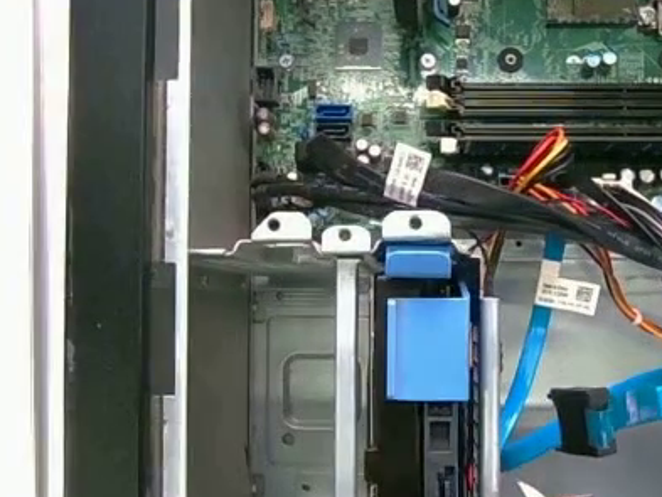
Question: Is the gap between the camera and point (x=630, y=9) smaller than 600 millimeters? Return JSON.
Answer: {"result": true}

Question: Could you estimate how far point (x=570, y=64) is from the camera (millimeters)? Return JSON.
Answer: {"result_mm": 308}

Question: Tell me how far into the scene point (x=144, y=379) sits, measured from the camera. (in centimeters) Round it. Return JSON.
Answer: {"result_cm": 16}

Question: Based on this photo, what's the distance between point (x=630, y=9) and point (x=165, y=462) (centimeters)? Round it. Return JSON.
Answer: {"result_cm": 28}

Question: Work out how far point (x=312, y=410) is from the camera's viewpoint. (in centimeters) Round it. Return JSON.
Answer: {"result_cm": 32}

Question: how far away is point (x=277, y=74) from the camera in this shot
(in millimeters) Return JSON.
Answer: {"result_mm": 318}

